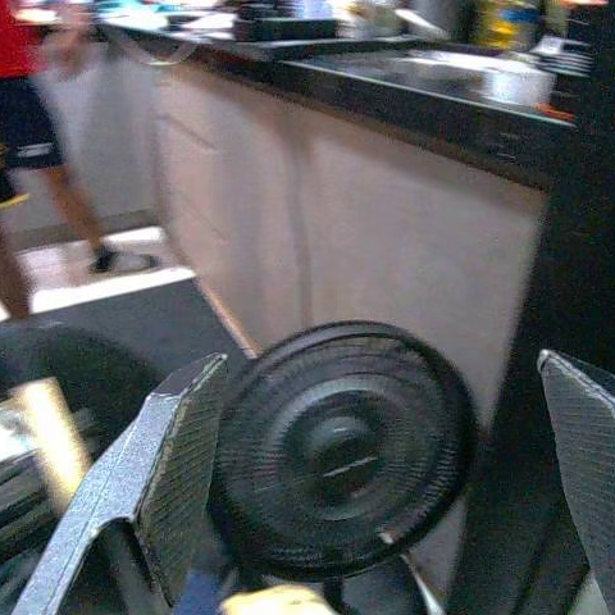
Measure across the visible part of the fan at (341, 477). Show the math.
True size ~ 30.6 cm
Opposite edges: (327, 579), (363, 321)
Size in the image = sqrt((363 - 327)**2 + (579 - 321)**2) = 260 px
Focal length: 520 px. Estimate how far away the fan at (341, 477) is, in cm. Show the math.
Distance from the camera = focal length * true size / size in the image = 520 * 30.6 / 260 = 61.2 cm
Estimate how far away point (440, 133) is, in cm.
54.1
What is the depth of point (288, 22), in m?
0.852
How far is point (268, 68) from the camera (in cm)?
84.2
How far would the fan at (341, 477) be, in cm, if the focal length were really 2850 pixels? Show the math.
Distance from the camera = focal length * true size / size in the image = 2850 * 30.6 / 260 = 335.4 cm
